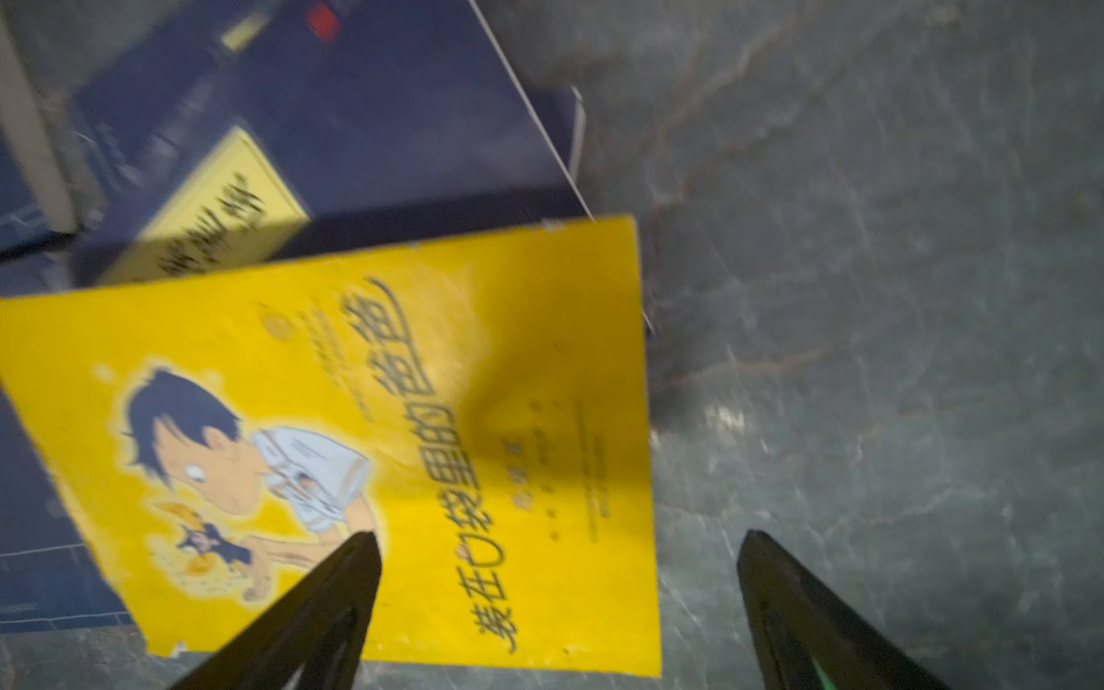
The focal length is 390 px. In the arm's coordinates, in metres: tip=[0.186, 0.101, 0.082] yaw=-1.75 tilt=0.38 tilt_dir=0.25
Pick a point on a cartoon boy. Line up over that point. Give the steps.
Cartoon boy: pixel (193, 444)
Going straight down, the gripper lands at: (569, 504)
Gap right in the picture ≈ -0.129 m
Gap up in the picture ≈ 0.011 m
Picture right, in the arm's axes = (cos(yaw), sin(yaw)) = (cos(-1.75), sin(-1.75)) = (-0.178, -0.984)
Picture up, in the arm's axes = (-sin(yaw), cos(yaw)) = (0.984, -0.178)
Move = gap right * picture right + gap up * picture up = -0.129 * (-0.178, -0.984) + 0.011 * (0.984, -0.178) = (0.034, 0.125) m
Target = tip + move = (0.186, 0.101) + (0.034, 0.125) = (0.220, 0.226) m
Length of the move = sqrt(0.034^2 + 0.125^2) = 0.130 m
Lined up before moving (within 0.02 m)? 0.130 >= 0.02, so no
